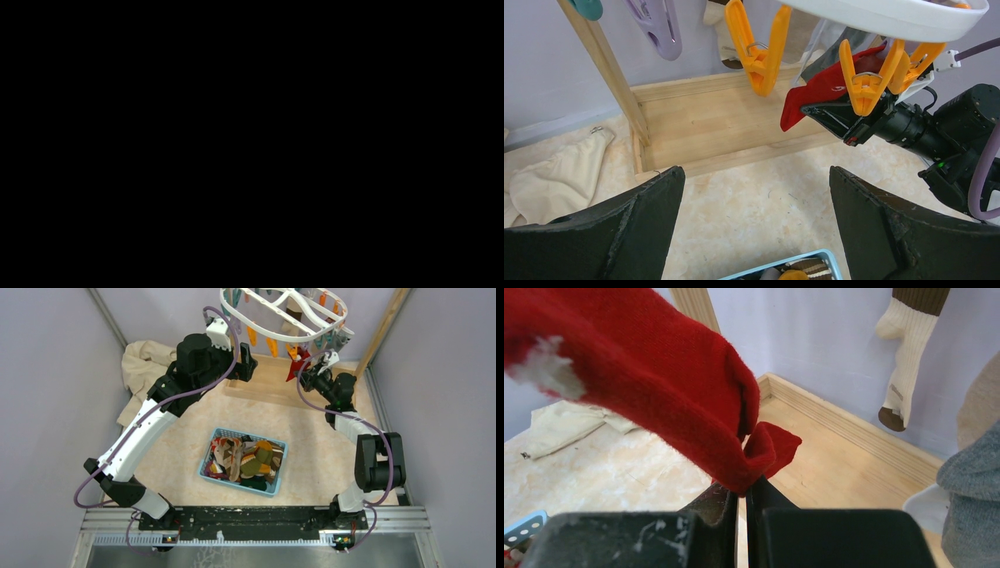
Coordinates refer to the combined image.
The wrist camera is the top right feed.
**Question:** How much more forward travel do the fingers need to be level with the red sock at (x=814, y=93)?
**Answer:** 21.2 centimeters

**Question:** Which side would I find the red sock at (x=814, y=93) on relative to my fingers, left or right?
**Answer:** right

